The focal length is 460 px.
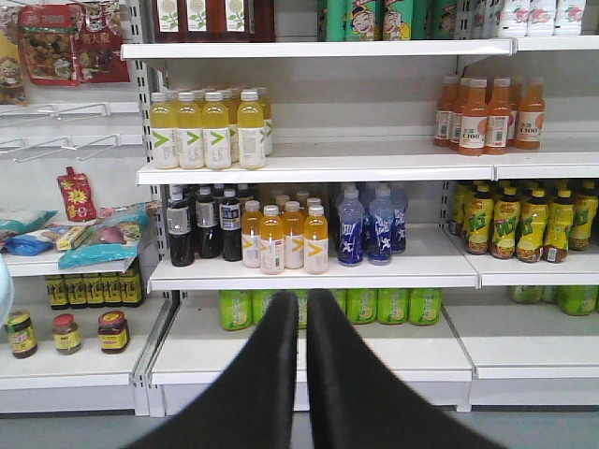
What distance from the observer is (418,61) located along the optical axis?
1354 mm

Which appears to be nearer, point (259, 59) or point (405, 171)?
point (405, 171)

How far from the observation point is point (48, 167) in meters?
1.467

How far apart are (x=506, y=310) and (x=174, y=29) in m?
1.301

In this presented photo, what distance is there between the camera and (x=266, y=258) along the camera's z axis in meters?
1.263

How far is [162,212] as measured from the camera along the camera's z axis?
1467 mm

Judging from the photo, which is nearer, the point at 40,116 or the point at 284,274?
the point at 284,274

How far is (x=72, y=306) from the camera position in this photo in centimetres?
152.6

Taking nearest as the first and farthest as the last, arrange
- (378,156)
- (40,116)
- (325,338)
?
(325,338) → (378,156) → (40,116)

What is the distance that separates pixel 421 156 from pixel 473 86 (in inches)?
8.64

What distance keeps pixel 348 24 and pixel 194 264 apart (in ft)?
2.502

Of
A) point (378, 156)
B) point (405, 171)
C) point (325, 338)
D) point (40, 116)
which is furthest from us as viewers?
point (40, 116)

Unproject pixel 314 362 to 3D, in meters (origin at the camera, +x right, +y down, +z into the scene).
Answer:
(0.003, 0.030, 0.093)

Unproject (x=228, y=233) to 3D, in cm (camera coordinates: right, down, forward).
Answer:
(-19.7, 6.5, 131.6)

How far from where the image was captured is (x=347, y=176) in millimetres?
1165

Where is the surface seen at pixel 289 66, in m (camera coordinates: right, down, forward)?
(-0.025, -0.420, 1.352)

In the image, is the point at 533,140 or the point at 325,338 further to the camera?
the point at 533,140

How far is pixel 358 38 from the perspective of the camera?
3.604 feet

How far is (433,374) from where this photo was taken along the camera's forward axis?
4.210 feet

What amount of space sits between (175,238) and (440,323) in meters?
0.856

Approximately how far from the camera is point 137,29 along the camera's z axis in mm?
1315

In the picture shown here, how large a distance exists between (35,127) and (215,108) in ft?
2.197

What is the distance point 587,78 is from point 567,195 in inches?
14.36
